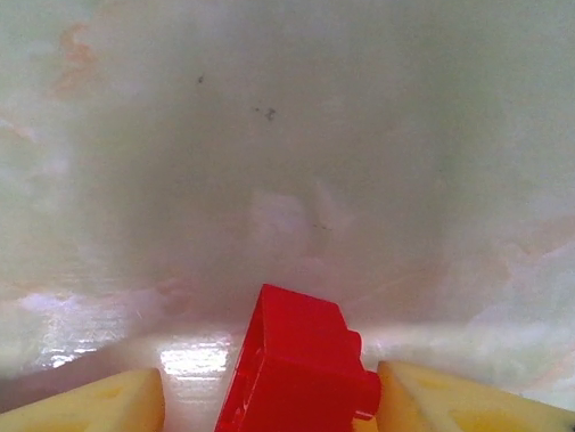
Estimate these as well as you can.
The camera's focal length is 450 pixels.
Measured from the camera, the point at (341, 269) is 4.2 inches away.
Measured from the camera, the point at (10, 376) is 4.3 inches away.
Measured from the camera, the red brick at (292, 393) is 3.1 inches away.
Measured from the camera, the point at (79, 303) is 4.1 inches away.
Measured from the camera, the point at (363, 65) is 3.8 inches away.
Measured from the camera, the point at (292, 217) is 4.1 inches away.
